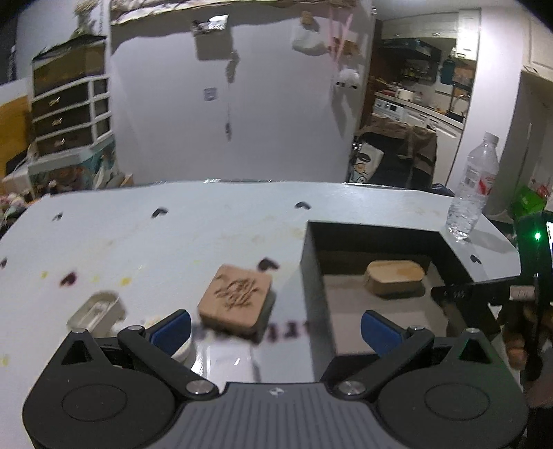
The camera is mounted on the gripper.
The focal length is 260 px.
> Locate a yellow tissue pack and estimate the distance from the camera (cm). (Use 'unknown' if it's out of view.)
unknown
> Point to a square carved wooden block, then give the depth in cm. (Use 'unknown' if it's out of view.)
(235, 299), 25.6 cm
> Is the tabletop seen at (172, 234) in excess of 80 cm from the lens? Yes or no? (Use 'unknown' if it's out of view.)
no
